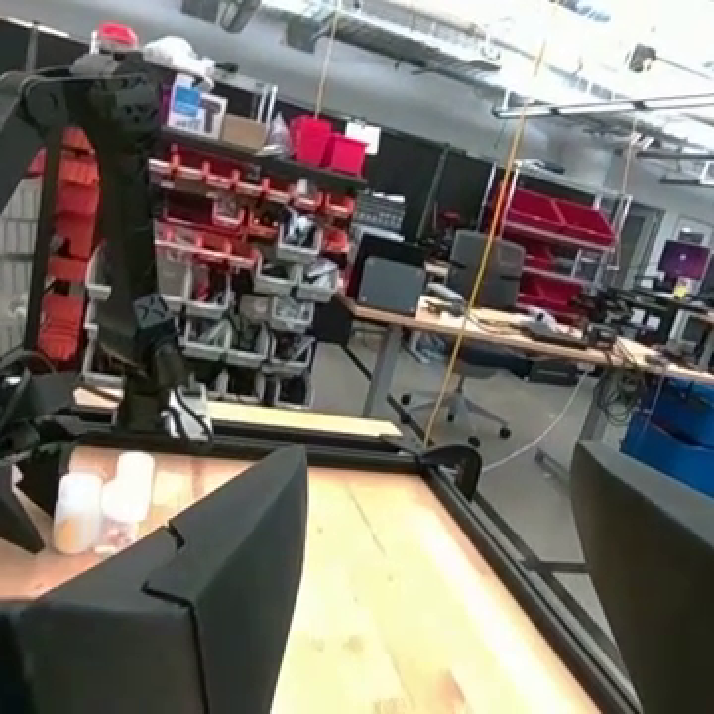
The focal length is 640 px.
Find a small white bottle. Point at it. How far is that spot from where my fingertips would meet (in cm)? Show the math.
Where the fingertips would meet: pixel (440, 471), depth ≈ 10.9 cm
Small white bottle: pixel (76, 528), depth ≈ 53.2 cm
Forward = object depth - fingertip depth = 53.2 - 10.9 = 42.3 cm
Right of the fingertips ≈ -26.2 cm
Down from the fingertips ≈ 12.0 cm
Total distance = sqrt(forward^2 + right^2 + down^2) = sqrt(42.3^2 + (-26.2)^2 + 12.0^2) = 51.2 cm
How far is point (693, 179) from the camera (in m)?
5.640
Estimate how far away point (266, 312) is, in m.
2.401
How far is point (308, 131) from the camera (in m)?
2.286
